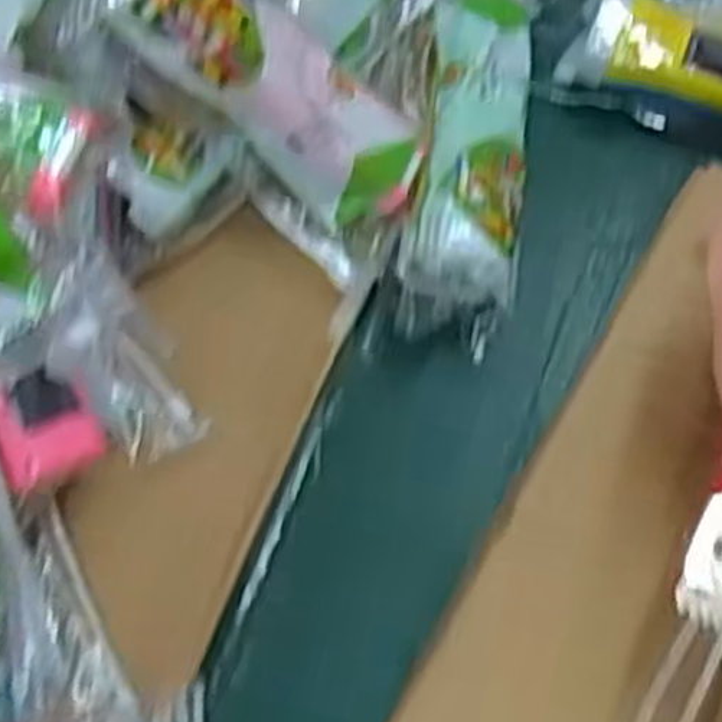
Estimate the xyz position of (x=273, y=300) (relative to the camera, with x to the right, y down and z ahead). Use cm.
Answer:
(-4.3, -3.0, 56.1)

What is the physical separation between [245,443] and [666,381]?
233mm

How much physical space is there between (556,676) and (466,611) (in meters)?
0.036

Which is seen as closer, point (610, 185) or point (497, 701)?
point (497, 701)

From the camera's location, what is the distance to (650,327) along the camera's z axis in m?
0.430

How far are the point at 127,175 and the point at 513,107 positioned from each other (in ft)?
0.617

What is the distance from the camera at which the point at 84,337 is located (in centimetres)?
40.5

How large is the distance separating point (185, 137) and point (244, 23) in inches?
2.45

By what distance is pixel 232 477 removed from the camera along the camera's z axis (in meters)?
0.572

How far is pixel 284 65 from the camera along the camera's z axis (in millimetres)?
491

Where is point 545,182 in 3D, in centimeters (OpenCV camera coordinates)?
(10.0, -9.6, 60.5)

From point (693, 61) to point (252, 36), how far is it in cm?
23.3

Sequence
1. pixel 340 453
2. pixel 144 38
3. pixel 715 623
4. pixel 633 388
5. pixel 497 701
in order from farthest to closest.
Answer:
pixel 340 453 → pixel 144 38 → pixel 633 388 → pixel 497 701 → pixel 715 623

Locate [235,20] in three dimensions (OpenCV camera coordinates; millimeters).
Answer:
(-52, -142, 470)

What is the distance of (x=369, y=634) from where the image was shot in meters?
0.508

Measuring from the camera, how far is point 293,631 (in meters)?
0.502

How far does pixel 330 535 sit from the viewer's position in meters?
0.516

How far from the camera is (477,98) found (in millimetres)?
540

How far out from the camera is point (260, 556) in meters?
0.508

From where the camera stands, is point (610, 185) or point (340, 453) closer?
point (340, 453)

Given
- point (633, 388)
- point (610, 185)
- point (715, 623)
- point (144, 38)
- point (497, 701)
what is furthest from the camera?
point (610, 185)

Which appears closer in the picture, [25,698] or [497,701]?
[497,701]

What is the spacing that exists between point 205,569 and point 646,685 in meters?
0.259
